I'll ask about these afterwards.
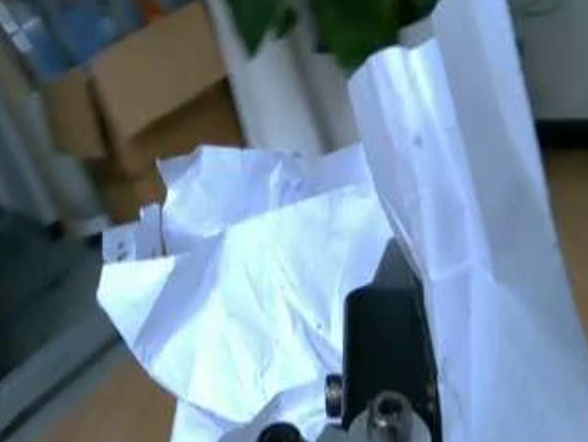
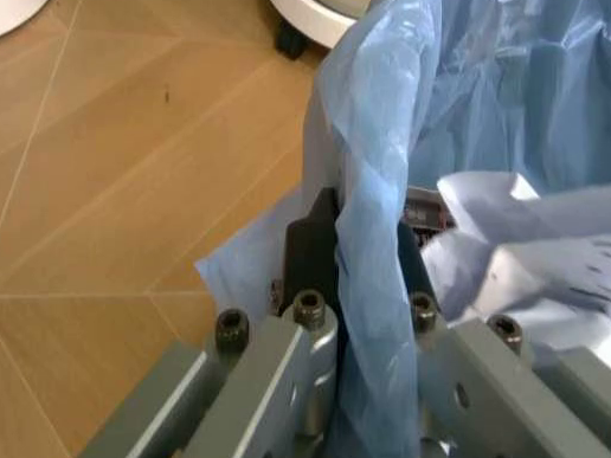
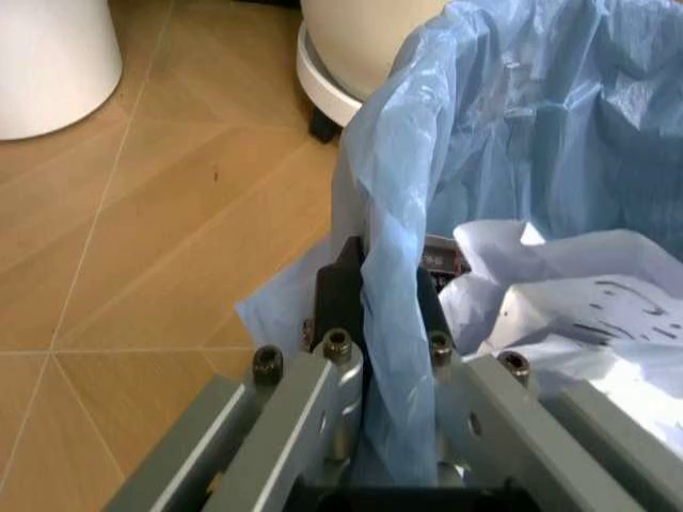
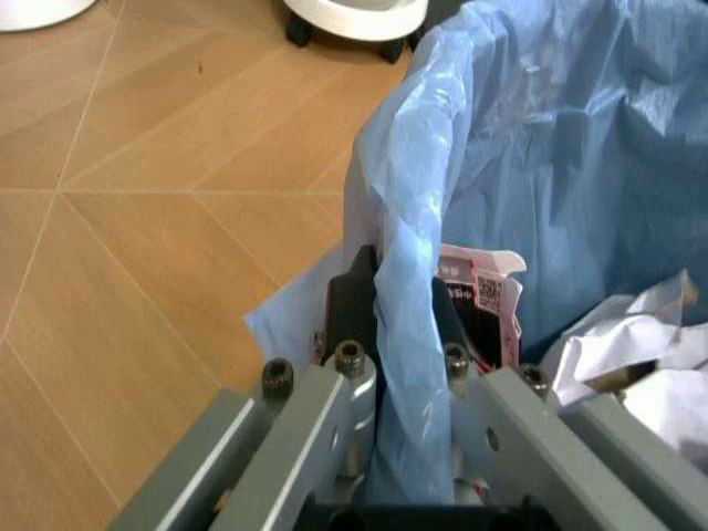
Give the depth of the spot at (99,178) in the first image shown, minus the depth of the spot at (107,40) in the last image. 1.02 m
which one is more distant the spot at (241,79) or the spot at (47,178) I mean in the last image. the spot at (241,79)
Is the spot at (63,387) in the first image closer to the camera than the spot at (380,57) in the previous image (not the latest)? no
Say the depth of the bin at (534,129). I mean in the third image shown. 0.18 m
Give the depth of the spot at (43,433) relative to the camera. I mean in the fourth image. 0.42 m
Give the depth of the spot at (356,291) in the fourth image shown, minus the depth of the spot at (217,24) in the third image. -0.82 m
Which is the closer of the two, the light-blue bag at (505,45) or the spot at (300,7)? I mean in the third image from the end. the light-blue bag at (505,45)
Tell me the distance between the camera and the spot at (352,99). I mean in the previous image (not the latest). 0.66 m
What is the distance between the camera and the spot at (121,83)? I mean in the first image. 1.44 m
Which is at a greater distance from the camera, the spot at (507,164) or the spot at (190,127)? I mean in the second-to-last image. the spot at (190,127)
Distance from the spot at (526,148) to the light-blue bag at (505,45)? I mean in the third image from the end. 0.04 m
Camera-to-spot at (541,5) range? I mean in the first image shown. 1.29 m
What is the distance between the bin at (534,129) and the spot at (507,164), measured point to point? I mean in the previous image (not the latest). 0.02 m
